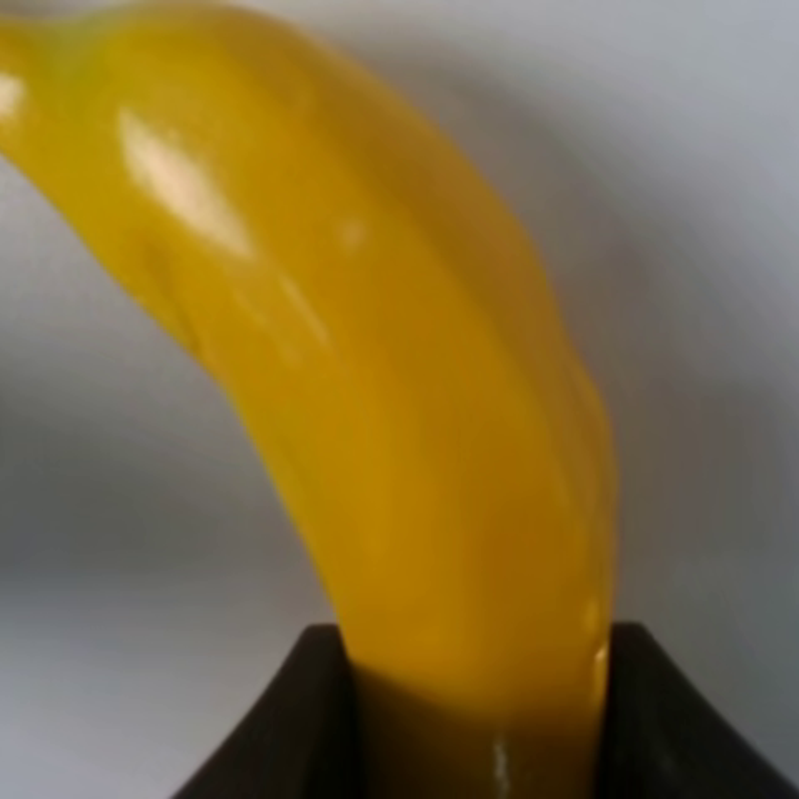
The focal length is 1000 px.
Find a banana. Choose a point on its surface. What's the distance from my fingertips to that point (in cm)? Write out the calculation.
Where the fingertips would meet: at (475, 663), depth ≈ 12.0 cm
Banana: at (406, 383), depth ≈ 8.4 cm
Forward = object depth − fingertip depth = 8.4 − 12.0 = -3.6 cm
Right of the fingertips ≈ -0.7 cm
Down from the fingertips ≈ -3.3 cm
Distance = √(forward² + right² + down²) = √((-3.6)² + (-0.7)² + (-3.3)²) = 4.9 cm
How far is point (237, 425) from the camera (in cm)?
13.3
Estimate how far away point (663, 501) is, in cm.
13.2
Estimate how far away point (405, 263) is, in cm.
8.4
